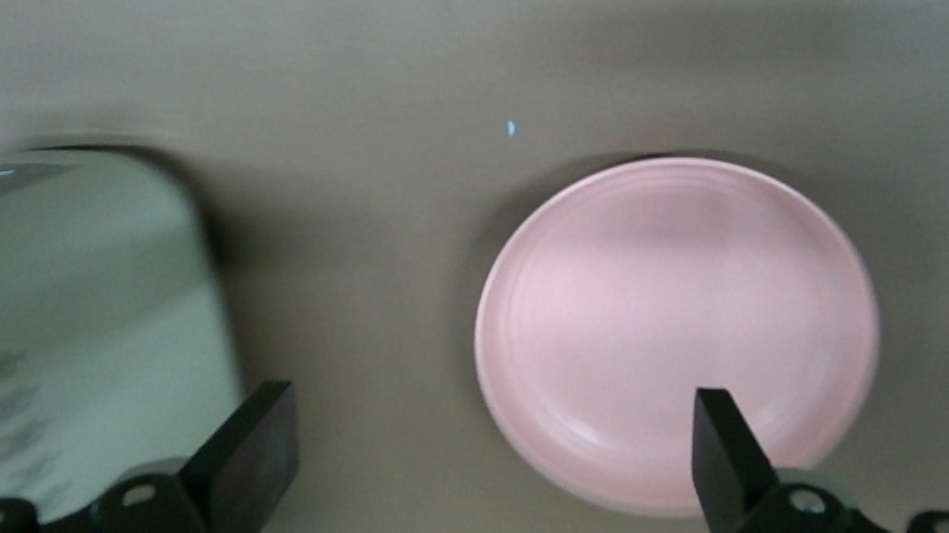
Prompt: Which way should the gripper drift, right or left, to steer clear of the pink plate near x=674, y=276?
Response: left

Prompt: A vertical line starts at the photo's centre and slides sideways. To cross the pink plate near x=674, y=276 before reaching a side edge, which way should it slide, right or left?
Response: right

